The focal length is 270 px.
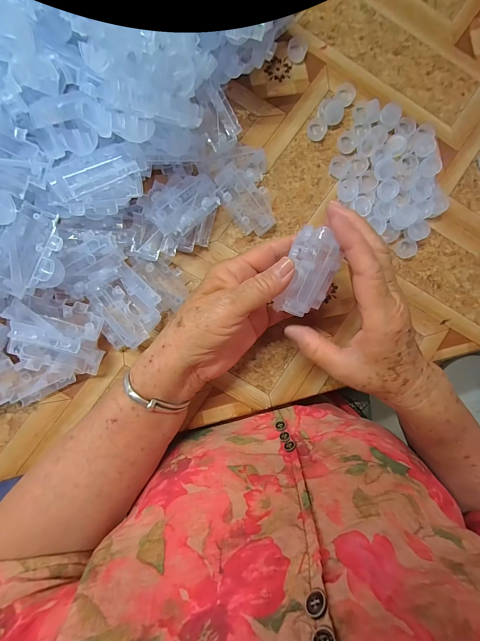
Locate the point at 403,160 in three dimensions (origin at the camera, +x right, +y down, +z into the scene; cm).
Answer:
(18.4, -18.0, 30.6)

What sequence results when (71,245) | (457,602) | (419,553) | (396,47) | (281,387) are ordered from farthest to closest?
(396,47), (281,387), (71,245), (419,553), (457,602)

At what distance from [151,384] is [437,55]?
0.475m

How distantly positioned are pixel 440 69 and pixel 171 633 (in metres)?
0.554

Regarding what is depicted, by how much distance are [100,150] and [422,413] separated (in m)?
0.326

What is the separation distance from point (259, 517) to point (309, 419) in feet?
0.395

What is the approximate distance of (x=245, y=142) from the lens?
284mm

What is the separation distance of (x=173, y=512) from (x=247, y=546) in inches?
2.30

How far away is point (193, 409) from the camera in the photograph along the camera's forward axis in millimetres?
268

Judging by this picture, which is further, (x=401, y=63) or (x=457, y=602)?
(x=401, y=63)

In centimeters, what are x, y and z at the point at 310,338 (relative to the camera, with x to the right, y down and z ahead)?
(5.8, 1.5, 22.4)

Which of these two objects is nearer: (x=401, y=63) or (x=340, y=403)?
(x=401, y=63)

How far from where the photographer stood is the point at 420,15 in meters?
0.313

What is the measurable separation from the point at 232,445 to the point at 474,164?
0.411 m

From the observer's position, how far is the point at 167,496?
0.210m

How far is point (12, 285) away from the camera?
0.666ft

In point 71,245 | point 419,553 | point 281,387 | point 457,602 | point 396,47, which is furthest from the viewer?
point 396,47

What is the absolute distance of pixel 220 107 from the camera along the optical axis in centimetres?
25.8

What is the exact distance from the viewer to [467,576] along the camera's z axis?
0.150m

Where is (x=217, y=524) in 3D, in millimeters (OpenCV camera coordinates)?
(-16, 143, 191)

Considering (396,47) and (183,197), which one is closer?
(183,197)

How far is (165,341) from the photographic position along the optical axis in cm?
19.8

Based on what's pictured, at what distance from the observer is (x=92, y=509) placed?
203 mm
